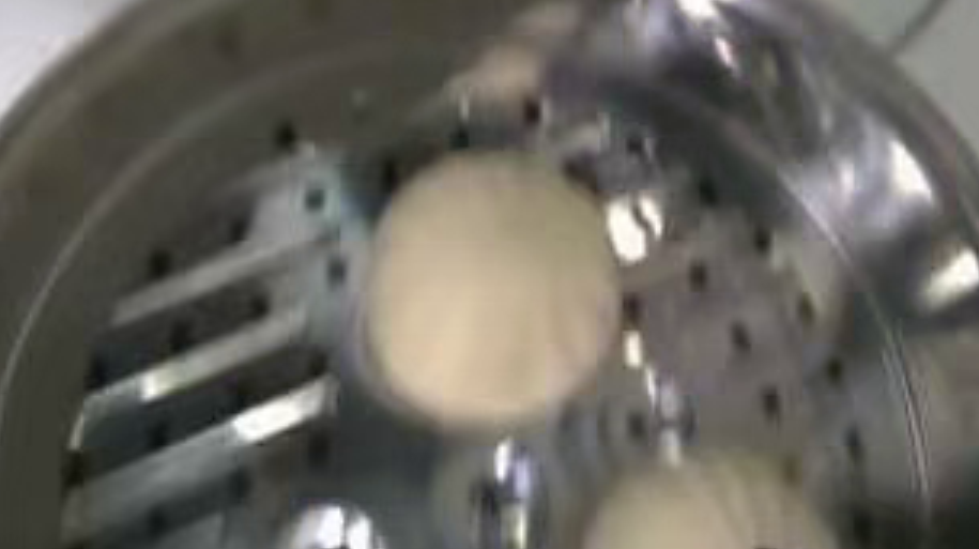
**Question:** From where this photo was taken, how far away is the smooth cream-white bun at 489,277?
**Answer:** approx. 28.0 centimetres

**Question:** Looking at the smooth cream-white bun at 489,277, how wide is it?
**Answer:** approx. 7.0 centimetres

